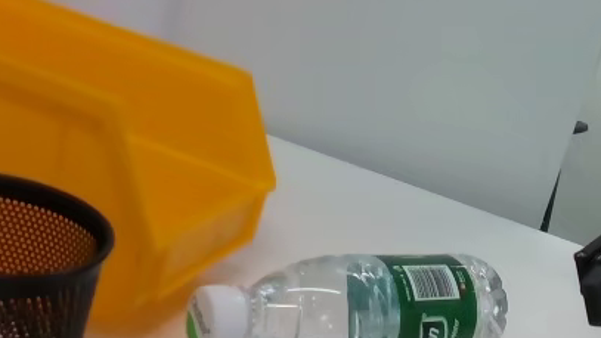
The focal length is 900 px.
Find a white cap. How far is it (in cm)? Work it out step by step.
Position in the image: (220, 310)
Edge pixels: (186, 321), (248, 321)
Size in the image = 248 − 186 = 62 px
Actual size ≈ 3.0 cm
Depth = focal length × actual size / size in the image = 900 × 3.0 / 62 = 43.5 cm
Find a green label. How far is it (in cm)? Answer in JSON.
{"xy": [433, 282], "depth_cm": 47.6}
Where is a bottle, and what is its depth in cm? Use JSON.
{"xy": [344, 315], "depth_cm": 44.3}
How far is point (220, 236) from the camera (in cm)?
49.4
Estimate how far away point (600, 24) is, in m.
0.83
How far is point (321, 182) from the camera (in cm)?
76.7
